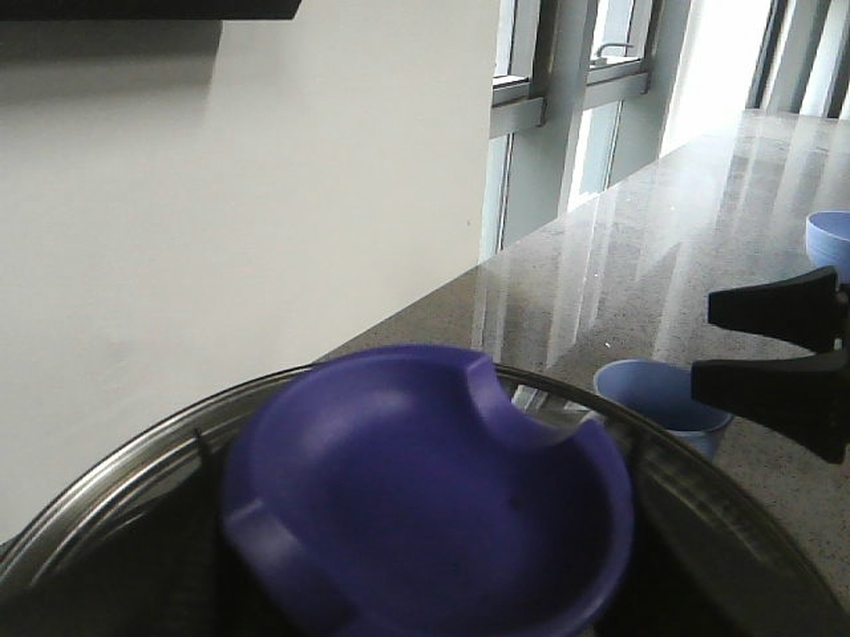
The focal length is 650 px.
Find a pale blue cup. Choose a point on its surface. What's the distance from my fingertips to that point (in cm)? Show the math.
Where the fingertips would meet: at (423, 477), depth ≈ 11.6 cm
Pale blue cup: at (654, 388), depth ≈ 44.9 cm
Forward = object depth − fingertip depth = 44.9 − 11.6 = 33.3 cm
Right of the fingertips ≈ 15.6 cm
Down from the fingertips ≈ 3.3 cm
Total distance = √(forward² + right² + down²) = √(33.3² + 15.6² + 3.3²) = 36.9 cm
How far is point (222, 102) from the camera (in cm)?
45.8
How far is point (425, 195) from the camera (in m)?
0.699
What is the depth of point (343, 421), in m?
0.117
